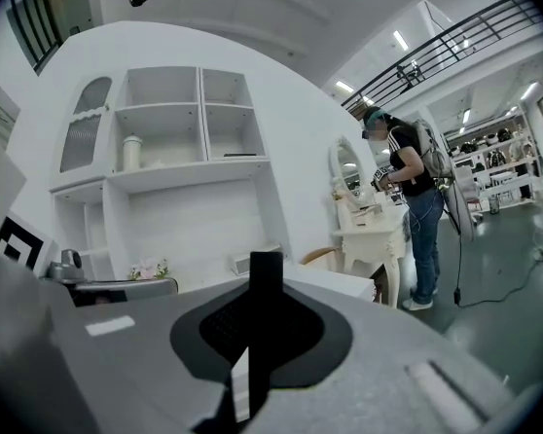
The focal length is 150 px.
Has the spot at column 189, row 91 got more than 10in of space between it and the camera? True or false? true
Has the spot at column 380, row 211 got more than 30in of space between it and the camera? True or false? true
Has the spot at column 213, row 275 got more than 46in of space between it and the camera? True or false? false
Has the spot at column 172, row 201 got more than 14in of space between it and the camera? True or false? true
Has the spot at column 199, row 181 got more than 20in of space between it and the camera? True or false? true
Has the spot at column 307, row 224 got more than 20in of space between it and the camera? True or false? true
